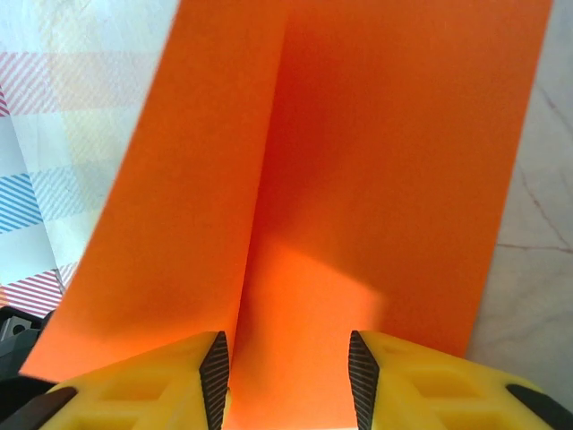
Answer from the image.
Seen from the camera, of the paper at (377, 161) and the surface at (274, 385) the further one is the surface at (274, 385).
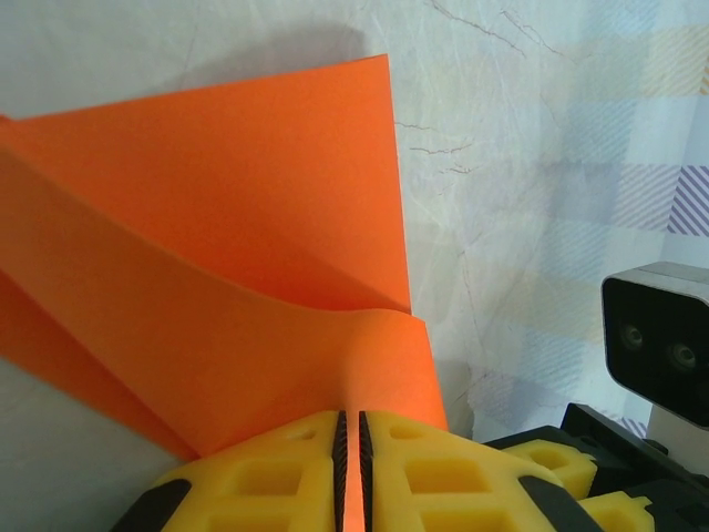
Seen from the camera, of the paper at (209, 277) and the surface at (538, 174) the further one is the surface at (538, 174).
